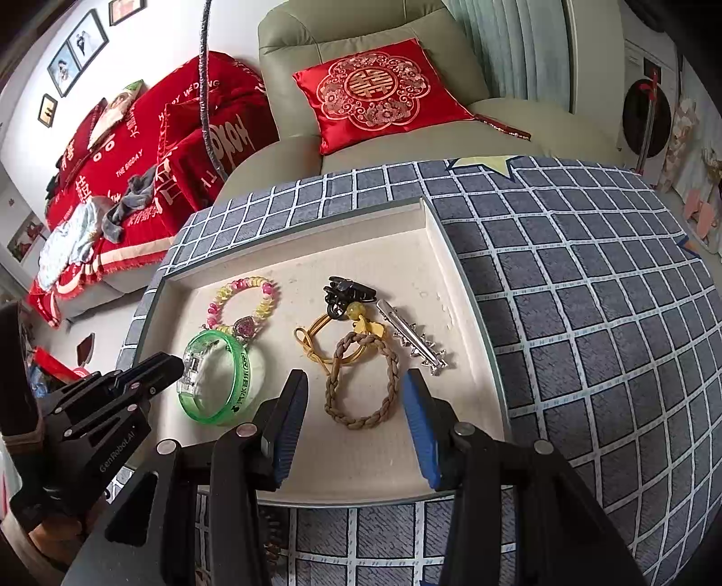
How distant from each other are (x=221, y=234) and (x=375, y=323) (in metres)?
0.27

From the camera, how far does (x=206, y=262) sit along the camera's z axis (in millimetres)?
254

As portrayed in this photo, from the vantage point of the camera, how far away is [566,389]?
0.13 m

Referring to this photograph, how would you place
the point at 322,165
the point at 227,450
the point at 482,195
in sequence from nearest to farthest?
1. the point at 227,450
2. the point at 482,195
3. the point at 322,165

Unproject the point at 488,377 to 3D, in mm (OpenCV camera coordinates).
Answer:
(72, 38, 133)

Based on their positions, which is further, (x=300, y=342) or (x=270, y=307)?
(x=270, y=307)

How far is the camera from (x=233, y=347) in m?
0.19

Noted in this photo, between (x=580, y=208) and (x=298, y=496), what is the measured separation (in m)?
0.36

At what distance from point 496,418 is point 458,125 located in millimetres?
665

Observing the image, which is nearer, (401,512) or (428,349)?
(401,512)

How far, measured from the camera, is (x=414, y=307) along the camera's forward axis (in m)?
0.20

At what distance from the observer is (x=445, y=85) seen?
64.6 centimetres

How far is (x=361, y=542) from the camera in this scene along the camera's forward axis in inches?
4.71

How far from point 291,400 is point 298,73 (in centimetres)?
97.2

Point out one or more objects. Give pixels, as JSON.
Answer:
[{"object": "brown braided cord bracelet", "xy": [363, 383]}]

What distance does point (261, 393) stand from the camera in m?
0.19

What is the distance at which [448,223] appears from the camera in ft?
0.78

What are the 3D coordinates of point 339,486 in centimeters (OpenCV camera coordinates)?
(-0.9, 10.7, 14.2)
